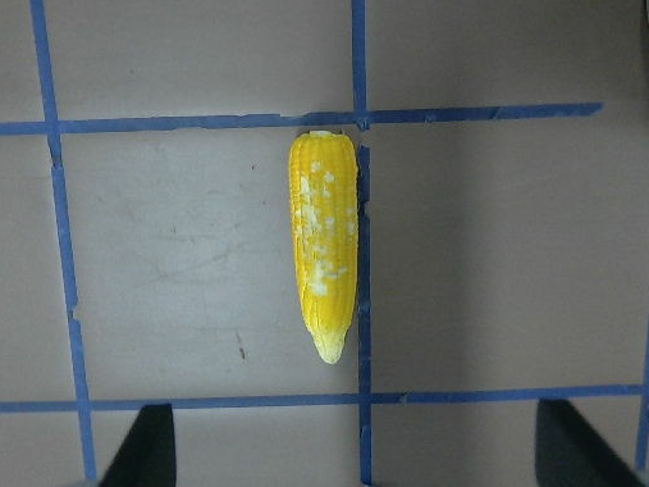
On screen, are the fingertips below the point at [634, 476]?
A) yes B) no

B

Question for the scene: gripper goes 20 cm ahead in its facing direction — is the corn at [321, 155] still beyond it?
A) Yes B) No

A

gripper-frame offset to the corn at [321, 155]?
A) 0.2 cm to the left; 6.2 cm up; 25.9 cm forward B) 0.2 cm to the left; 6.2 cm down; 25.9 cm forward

A

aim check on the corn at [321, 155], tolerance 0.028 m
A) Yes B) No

B

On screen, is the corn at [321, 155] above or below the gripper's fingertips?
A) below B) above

B

